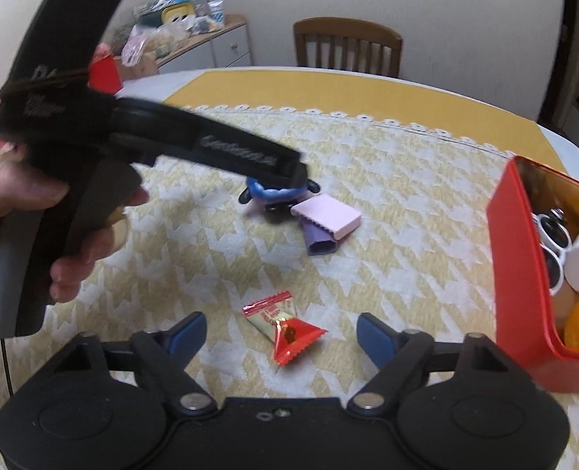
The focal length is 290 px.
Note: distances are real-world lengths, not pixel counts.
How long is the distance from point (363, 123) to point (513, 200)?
213 mm

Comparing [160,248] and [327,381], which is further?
[160,248]

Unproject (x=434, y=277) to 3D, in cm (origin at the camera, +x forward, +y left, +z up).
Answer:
(19.6, -10.7, -3.0)

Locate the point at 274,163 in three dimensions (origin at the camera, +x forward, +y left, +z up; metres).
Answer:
(0.129, 0.006, 0.032)

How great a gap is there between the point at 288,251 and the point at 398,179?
0.438 ft

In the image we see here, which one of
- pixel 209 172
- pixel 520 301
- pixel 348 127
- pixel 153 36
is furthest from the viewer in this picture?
pixel 153 36

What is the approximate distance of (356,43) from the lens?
34.98 inches

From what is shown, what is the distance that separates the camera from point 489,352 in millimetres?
70

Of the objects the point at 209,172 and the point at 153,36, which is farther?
the point at 153,36

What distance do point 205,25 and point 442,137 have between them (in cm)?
93.5

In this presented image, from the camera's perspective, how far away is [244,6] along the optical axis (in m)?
0.91

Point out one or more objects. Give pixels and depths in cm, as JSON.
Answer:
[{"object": "candy", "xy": [285, 330], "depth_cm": 15.9}, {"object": "pink packet", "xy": [327, 216], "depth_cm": 21.7}]

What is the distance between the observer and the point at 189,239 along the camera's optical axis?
9.31 inches

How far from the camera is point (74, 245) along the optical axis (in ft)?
0.40

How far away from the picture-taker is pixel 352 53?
0.94 m

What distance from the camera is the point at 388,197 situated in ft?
0.83

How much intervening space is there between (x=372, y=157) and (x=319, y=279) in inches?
6.25

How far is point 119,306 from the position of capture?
0.20m
